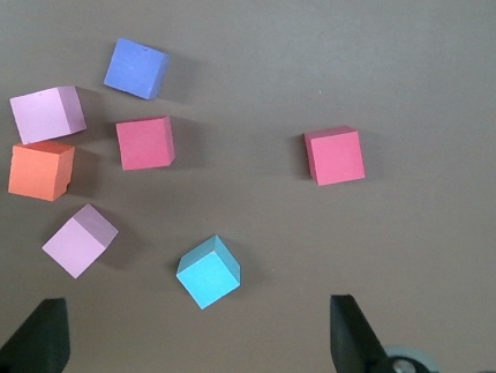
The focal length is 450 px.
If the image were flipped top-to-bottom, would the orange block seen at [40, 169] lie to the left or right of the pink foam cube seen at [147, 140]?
left
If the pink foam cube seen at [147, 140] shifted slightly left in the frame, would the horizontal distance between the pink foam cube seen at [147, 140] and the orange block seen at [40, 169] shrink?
yes
